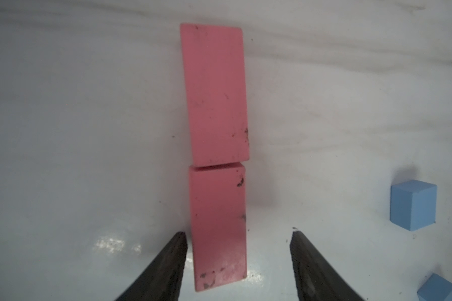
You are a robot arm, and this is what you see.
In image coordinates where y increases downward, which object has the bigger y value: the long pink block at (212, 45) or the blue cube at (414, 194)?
the blue cube

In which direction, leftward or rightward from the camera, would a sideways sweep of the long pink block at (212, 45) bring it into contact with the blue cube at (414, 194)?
rightward

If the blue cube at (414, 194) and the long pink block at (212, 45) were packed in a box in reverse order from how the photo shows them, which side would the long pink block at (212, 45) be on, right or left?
right

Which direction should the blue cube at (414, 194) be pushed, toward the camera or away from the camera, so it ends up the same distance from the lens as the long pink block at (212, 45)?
toward the camera

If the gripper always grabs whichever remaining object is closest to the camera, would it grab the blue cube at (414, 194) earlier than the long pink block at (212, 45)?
no

